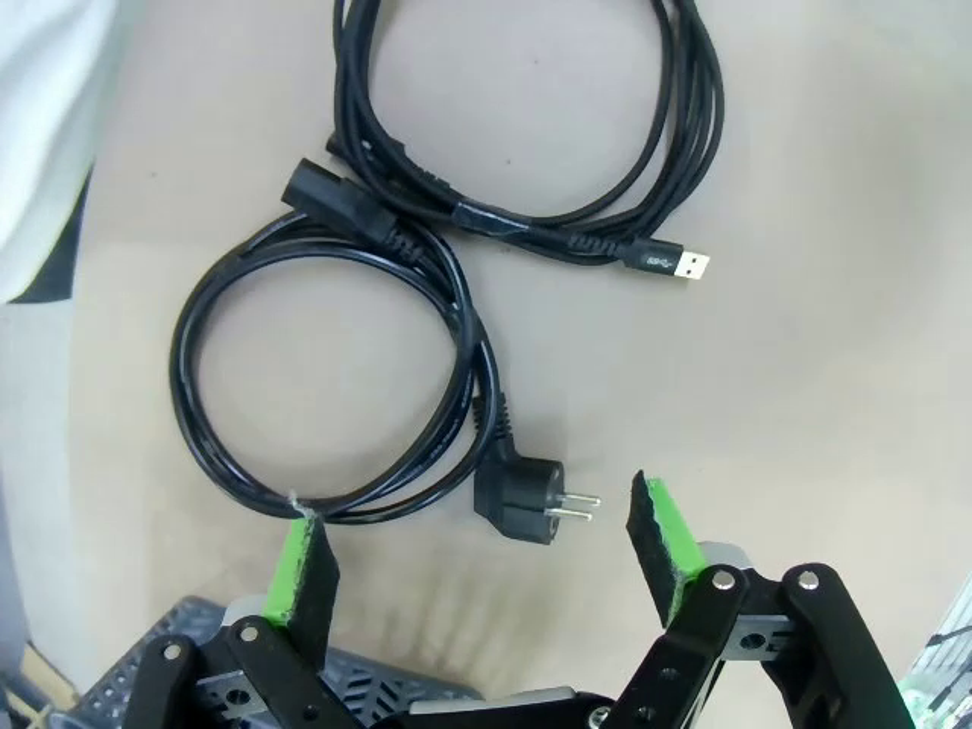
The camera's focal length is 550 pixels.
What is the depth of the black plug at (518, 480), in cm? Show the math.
Real span ~ 3.6 cm
Endpoints: (482, 515), (543, 458)
Span in pixels = sqrt((543 - 482)**2 + (515 - 458)**2) = 83 px
Distance from the camera = focal length * real span / span in pixels = 550 * 3.6 / 83 = 23.9 cm
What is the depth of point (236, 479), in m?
0.250
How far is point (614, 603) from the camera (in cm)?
26.7
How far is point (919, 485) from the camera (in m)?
0.245
